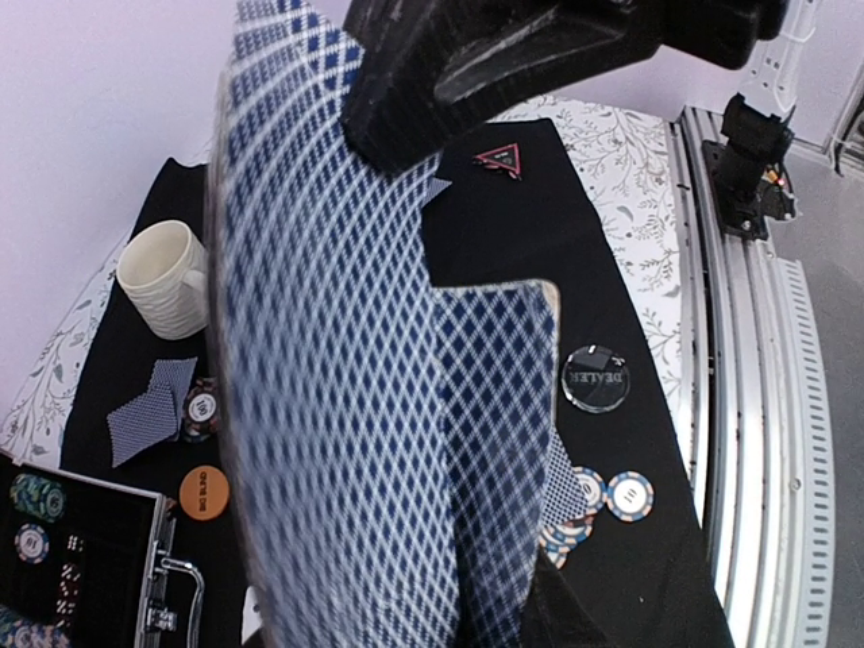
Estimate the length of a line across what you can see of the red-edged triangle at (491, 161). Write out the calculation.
Real size ≈ 5.8 cm
Edges: (474, 161), (520, 161)
Size in pixels = 520 - 474 = 46 px
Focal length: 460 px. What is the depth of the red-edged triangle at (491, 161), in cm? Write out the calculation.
Distance = focal length * real size / size in pixels = 460 * 5.8 / 46 = 58.0 cm
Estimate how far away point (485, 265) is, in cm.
45.8
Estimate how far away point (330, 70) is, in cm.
6.1
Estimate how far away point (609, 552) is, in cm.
29.3
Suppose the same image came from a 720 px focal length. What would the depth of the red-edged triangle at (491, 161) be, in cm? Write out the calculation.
Distance = focal length * real size / size in pixels = 720 * 5.8 / 46 = 90.8 cm
